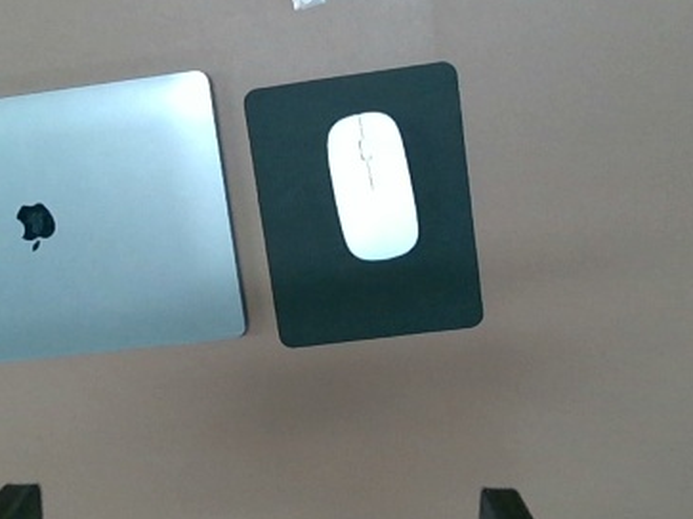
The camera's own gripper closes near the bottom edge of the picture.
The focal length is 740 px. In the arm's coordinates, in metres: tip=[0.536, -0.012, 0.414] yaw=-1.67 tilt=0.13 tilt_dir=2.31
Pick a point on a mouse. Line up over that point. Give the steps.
Mouse: pixel (373, 186)
Going straight down, the gripper lands at: (342, 206)
Error right in the picture ≈ 0.024 m
Error up in the picture ≈ 0.015 m
Picture right, in the arm's axes = (cos(yaw), sin(yaw)) = (cos(-1.67), sin(-1.67)) = (-0.099, -0.995)
Picture up, in the arm's axes = (-sin(yaw), cos(yaw)) = (0.995, -0.099)
Move = error right × picture right + error up × picture up = 0.024 × (-0.099, -0.995) + 0.015 × (0.995, -0.099) = (0.013, -0.025) m
Target = tip + move = (0.536, -0.012) + (0.013, -0.025) = (0.549, -0.037) m
Length of the move = √(0.013² + (-0.025)²) = 0.028 m
Lined up to begin with (within 0.02 m)? 0.028 ≥ 0.02, so no
